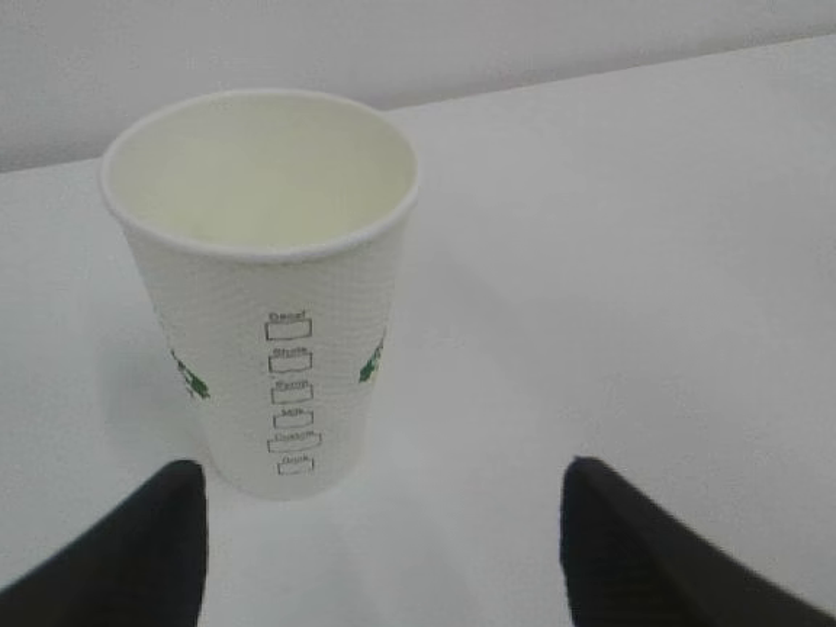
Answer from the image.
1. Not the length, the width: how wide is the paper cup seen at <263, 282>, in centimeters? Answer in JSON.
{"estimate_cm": 7.4}
